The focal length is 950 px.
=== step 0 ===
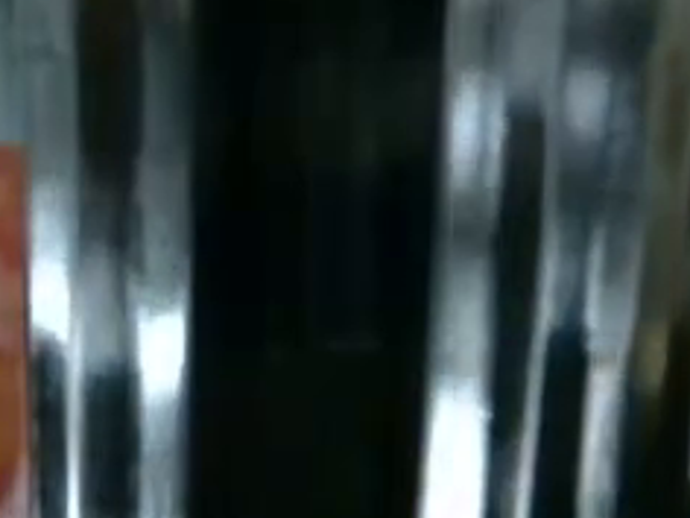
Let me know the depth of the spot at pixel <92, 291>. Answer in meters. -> ~0.051m.
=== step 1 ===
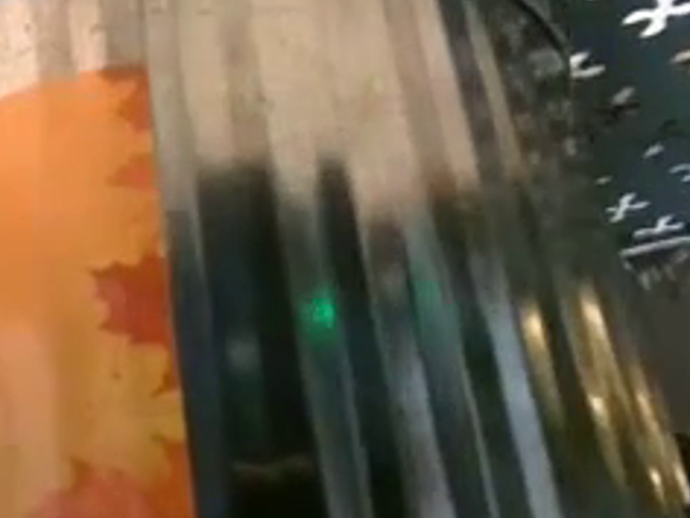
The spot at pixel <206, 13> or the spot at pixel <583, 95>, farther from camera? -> The spot at pixel <583, 95>.
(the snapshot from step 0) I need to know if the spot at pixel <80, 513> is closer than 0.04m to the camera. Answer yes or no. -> No.
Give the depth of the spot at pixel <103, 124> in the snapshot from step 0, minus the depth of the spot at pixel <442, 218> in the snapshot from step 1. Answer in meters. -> -0.022m.
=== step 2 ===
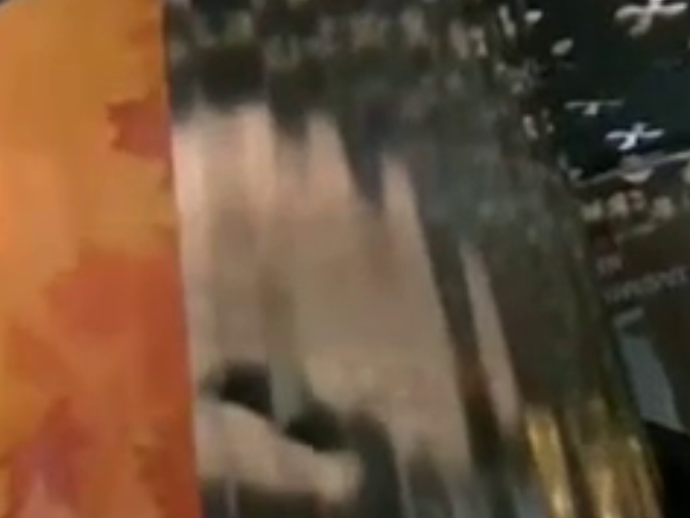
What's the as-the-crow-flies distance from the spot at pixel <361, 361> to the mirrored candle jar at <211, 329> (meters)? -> ~0.010m.
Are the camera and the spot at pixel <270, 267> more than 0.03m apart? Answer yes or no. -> Yes.
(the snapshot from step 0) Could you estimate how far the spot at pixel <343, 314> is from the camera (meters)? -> ~0.053m.
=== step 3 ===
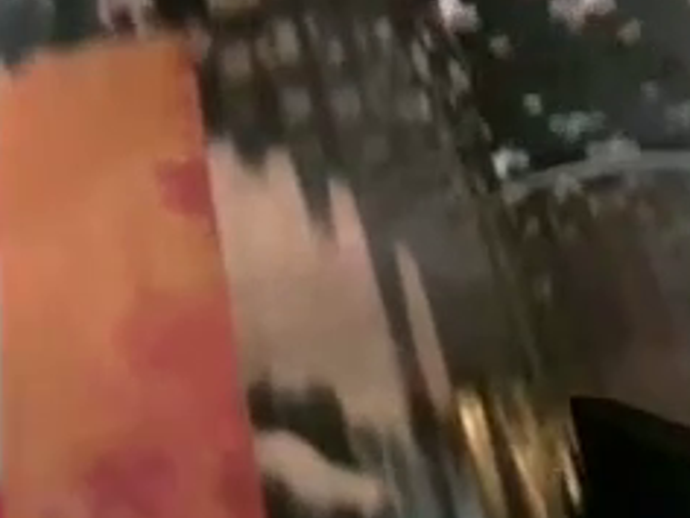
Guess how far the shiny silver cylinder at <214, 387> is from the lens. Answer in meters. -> ~0.072m.
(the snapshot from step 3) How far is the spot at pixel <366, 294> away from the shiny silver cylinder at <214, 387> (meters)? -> ~0.016m.
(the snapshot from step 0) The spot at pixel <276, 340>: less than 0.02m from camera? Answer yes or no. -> No.
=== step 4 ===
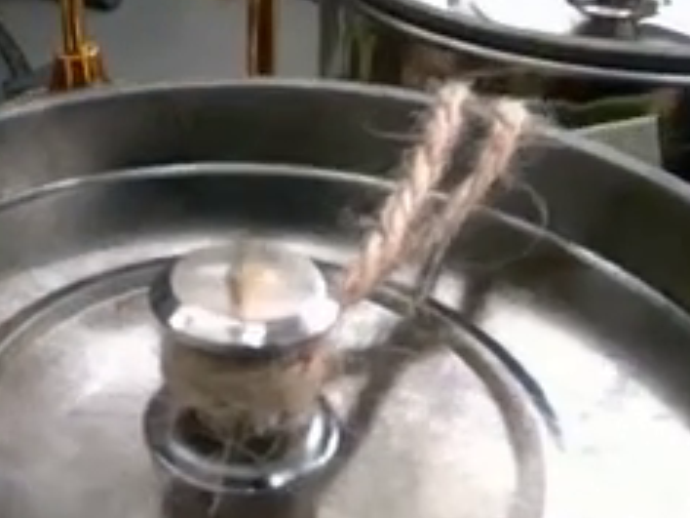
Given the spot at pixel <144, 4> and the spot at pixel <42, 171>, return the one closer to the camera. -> The spot at pixel <42, 171>.
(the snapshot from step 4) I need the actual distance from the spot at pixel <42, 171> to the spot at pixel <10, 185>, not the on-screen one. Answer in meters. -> ~0.005m.
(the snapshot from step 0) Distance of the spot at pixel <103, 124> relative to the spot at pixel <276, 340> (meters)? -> ~0.015m.
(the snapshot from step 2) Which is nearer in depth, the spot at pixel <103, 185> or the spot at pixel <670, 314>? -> The spot at pixel <103, 185>.
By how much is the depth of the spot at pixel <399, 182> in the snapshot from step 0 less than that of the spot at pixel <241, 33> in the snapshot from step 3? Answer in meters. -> 0.037m.
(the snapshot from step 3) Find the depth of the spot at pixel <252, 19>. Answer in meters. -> ~0.091m.
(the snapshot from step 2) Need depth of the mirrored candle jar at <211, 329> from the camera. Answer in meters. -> ~0.063m.
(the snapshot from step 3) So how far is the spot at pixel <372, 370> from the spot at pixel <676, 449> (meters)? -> ~0.036m.
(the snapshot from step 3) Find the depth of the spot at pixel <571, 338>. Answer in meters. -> ~0.141m.
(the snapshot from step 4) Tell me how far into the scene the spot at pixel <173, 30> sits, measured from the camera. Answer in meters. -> ~2.805m.
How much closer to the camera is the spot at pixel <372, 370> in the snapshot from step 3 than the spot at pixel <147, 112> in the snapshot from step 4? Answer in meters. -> 0.056m.
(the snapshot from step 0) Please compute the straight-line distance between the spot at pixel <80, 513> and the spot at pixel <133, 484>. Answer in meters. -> ~0.004m.
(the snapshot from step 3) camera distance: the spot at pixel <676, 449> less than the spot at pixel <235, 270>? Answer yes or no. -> No.
